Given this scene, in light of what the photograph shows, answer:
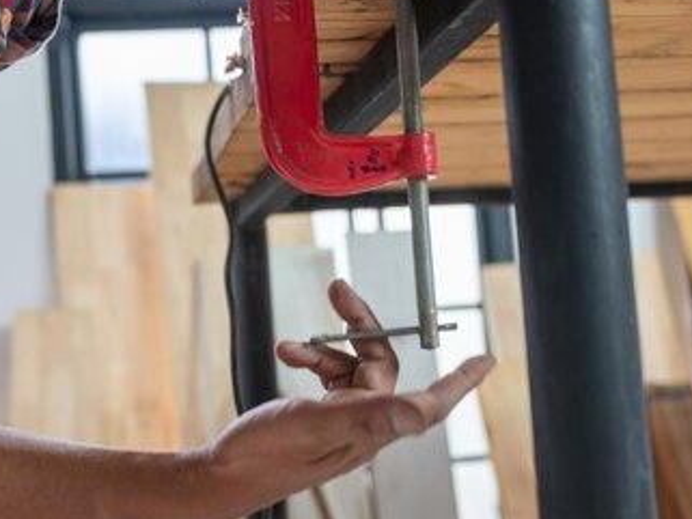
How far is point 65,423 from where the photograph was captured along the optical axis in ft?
7.98

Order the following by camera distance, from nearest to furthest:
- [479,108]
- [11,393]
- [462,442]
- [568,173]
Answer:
[568,173] → [479,108] → [11,393] → [462,442]

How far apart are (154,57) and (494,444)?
130 cm

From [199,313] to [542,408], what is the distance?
1.95 meters

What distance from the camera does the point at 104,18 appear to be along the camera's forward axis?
289cm

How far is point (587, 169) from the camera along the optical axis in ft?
1.84

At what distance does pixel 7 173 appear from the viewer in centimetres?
267

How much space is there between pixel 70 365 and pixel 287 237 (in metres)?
0.56

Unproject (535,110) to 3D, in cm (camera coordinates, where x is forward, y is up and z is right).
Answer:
(57, 7, 9)

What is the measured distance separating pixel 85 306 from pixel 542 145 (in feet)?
6.93

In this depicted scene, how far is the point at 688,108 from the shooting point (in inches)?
43.6

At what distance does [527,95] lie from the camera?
572mm

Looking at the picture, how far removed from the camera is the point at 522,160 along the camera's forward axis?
0.57 meters

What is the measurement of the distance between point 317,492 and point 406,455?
0.33m

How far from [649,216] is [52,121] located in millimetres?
1499

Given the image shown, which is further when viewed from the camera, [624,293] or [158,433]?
[158,433]

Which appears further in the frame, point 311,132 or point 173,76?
point 173,76

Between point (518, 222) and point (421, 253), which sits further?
point (421, 253)

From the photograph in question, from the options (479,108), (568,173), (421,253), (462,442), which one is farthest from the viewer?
(462,442)

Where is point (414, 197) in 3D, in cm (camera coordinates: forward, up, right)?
(73, 4, 4)

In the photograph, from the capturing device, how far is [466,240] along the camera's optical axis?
2986mm

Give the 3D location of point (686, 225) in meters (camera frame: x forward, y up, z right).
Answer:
(2.51, 0.07, 0.71)

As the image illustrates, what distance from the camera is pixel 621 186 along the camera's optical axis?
0.57m
